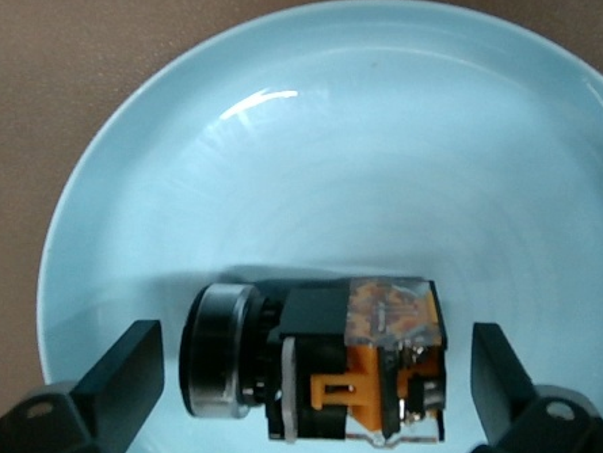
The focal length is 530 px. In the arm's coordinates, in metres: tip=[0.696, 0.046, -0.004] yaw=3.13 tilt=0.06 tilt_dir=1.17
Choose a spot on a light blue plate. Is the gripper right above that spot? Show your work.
Light blue plate: pixel (373, 121)
Spot straight below the gripper: (316, 351)
Offset right in the image ≈ 0.018 m
Offset up in the image ≈ 0.072 m
Image right, in the arm's axes = (cos(yaw), sin(yaw)) = (cos(3.13), sin(3.13)) = (-1.000, 0.012)
Image up, in the arm's axes = (-sin(yaw), cos(yaw)) = (-0.012, -1.000)
Move = offset right * image right + offset up * image up = 0.018 * (-1.000, 0.012) + 0.072 * (-0.012, -1.000) = (-0.019, -0.072) m
Target = tip + move = (0.696, 0.046) + (-0.019, -0.072) = (0.677, -0.026) m
Length of the move = sqrt((-0.019)^2 + (-0.072)^2) = 0.074 m
Lined up (within 0.02 m)? 0.074 >= 0.02, so no
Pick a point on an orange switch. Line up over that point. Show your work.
Orange switch: pixel (343, 365)
Spot straight below the gripper: (316, 351)
Offset right in the image ≈ 0.010 m
Offset up in the image ≈ 0.016 m (as if seen from straight overhead; perspective puts the point's pixel below the landing spot)
Image right, in the arm's axes = (cos(yaw), sin(yaw)) = (cos(3.13), sin(3.13)) = (-1.000, 0.012)
Image up, in the arm's axes = (-sin(yaw), cos(yaw)) = (-0.012, -1.000)
Move = offset right * image right + offset up * image up = 0.010 * (-1.000, 0.012) + 0.016 * (-0.012, -1.000) = (-0.010, -0.016) m
Target = tip + move = (0.696, 0.046) + (-0.010, -0.016) = (0.686, 0.030) m
Length of the move = sqrt((-0.010)^2 + (-0.016)^2) = 0.019 m
Already lined up (within 0.02 m)? 0.019 < 0.02, so yes
